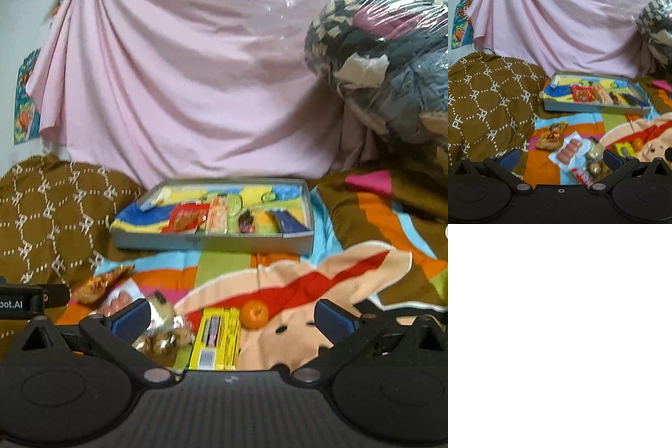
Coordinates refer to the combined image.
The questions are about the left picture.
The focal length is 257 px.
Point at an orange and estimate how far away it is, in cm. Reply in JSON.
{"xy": [255, 314], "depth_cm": 29.8}
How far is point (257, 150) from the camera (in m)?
0.595
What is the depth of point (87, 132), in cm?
57.2
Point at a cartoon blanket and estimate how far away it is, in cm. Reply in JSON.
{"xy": [362, 276], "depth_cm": 28.2}
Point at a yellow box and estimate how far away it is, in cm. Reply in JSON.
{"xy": [219, 340], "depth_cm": 27.4}
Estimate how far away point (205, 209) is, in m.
0.516
